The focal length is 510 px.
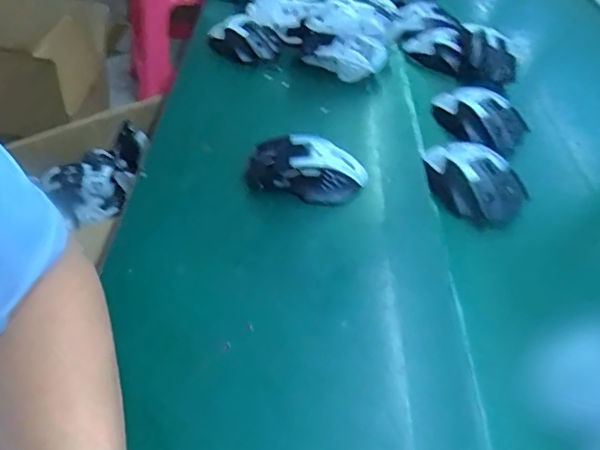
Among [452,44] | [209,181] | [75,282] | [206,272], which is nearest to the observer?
[75,282]

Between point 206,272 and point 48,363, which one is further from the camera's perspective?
point 206,272

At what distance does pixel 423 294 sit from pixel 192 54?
1.640 ft

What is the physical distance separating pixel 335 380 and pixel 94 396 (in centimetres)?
16.8

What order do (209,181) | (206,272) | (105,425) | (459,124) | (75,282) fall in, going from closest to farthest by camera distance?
(105,425), (75,282), (206,272), (209,181), (459,124)

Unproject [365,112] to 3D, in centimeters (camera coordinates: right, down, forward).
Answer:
(8.3, -14.3, 65.6)

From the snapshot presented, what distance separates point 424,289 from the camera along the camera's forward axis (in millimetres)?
439

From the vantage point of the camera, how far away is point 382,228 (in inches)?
19.35

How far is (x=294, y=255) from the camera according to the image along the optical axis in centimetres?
45.7

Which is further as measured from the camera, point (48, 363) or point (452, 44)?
point (452, 44)

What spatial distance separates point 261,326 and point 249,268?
0.184 ft

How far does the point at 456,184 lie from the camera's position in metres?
0.521

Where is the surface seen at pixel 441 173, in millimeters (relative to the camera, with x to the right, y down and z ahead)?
(147, -54, 543)

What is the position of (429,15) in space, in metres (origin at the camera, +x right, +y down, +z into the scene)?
(0.207, -0.336, 0.835)

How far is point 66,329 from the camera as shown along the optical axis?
11.87 inches

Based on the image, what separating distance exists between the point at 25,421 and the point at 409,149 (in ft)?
1.542

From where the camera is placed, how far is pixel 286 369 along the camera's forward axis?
37.7 cm

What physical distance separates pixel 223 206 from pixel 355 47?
0.319 meters

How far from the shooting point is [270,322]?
1.320ft

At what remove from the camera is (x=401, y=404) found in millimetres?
362

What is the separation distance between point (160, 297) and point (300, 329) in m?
0.118

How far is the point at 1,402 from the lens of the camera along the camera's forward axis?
0.939 ft

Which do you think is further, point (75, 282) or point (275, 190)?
point (275, 190)
